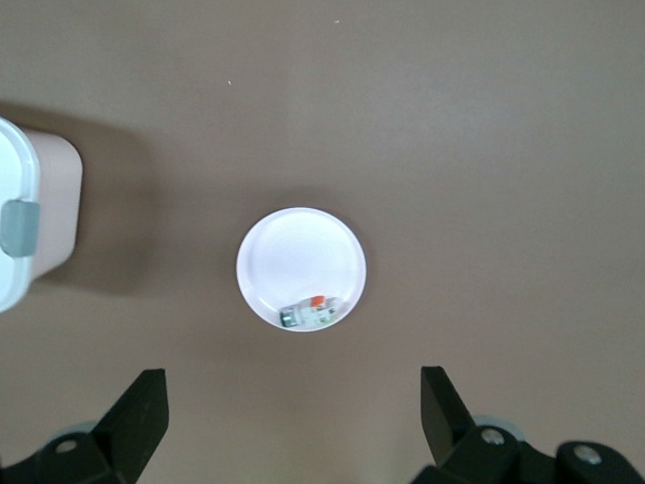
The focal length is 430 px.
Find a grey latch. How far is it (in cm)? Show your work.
Position in the image: (18, 225)
Edges: (16, 257), (20, 200)
Apparent size = sqrt((20 - 16)^2 + (257 - 200)^2) = 57 px
Actual size ≈ 6.6 cm
Depth = focal length * actual size / apparent size = 430 * 6.6 / 57 = 49.8 cm
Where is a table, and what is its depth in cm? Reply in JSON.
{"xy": [295, 418], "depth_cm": 67.7}
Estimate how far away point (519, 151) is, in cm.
58.7
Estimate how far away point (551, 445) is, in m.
0.660
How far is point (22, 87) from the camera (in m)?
0.610
